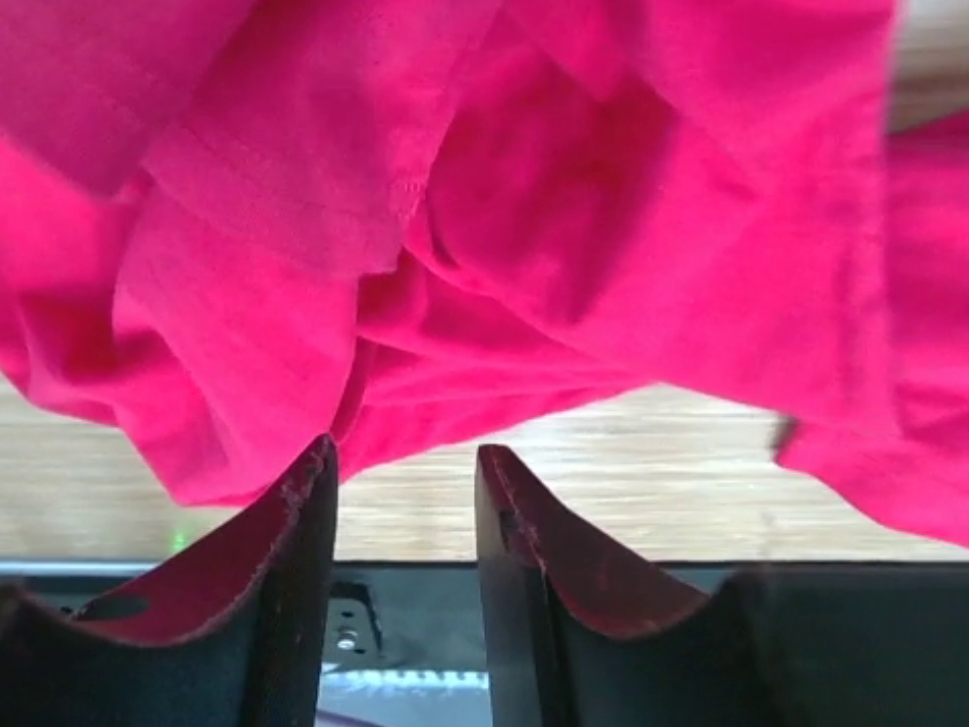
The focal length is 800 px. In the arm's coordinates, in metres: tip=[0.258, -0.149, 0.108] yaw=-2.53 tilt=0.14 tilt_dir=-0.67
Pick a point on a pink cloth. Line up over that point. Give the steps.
Pink cloth: pixel (389, 159)
Where the gripper would land: (424, 246)
Error right in the picture ~ -0.006 m
Error up in the picture ~ 0.040 m
Picture right, in the arm's axes = (cos(yaw), sin(yaw)) = (cos(-2.53), sin(-2.53)) = (-0.819, -0.574)
Picture up, in the arm's axes = (-sin(yaw), cos(yaw)) = (0.574, -0.819)
Move = error right * picture right + error up * picture up = -0.006 * (-0.819, -0.574) + 0.040 * (0.574, -0.819) = (0.028, -0.029) m
New position = tip + move = (0.258, -0.149) + (0.028, -0.029) = (0.286, -0.178) m
Length of the move = sqrt(0.028**2 + (-0.029)**2) = 0.040 m
Lined up already (within 0.02 m)? 0.040 >= 0.02, so no
